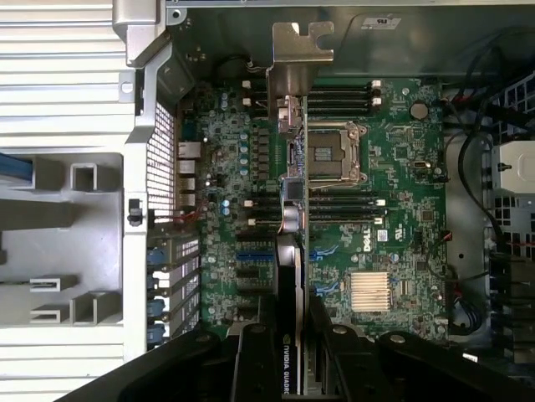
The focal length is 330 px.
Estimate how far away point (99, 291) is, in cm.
39.5
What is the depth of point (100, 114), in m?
0.407
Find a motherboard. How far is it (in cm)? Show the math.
Position in the image: (374, 222)
Edge pixels: (191, 210), (445, 209)
Size in pixels = sqrt((445 - 191)**2 + (210 - 209)**2) = 254 px
Real size ~ 29.2 cm
Depth = focal length * real size / size in pixels = 330 * 29.2 / 254 = 37.9 cm
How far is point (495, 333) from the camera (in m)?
0.329
